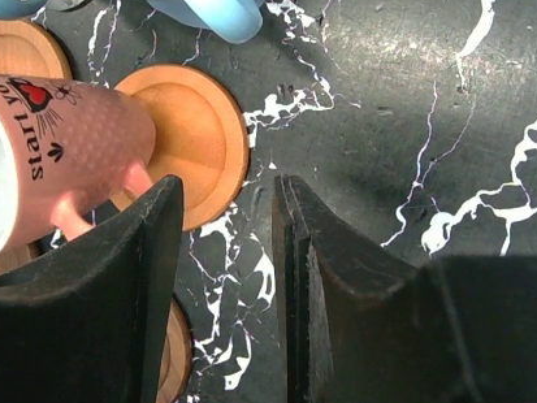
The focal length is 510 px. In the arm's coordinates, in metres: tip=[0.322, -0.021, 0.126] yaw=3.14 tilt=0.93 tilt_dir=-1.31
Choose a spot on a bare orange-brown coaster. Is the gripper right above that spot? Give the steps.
Bare orange-brown coaster: at (199, 124)
Where the gripper would land: (306, 161)
Gap right in the image ≈ -0.055 m
Gap up in the image ≈ 0.019 m
Image right, in the arm's axes = (cos(yaw), sin(yaw)) = (cos(3.14), sin(3.14)) = (-1.000, 0.002)
Image up, in the arm's axes = (-sin(yaw), cos(yaw)) = (-0.002, -1.000)
Move = gap right * image right + gap up * image up = -0.055 * (-1.000, 0.002) + 0.019 * (-0.002, -1.000) = (0.055, -0.019) m
Goal = tip + move = (0.322, -0.021) + (0.055, -0.019) = (0.377, -0.040) m
Distance to move = sqrt(0.055^2 + (-0.019)^2) = 0.058 m
Lined up (within 0.02 m)? 0.058 >= 0.02, so no
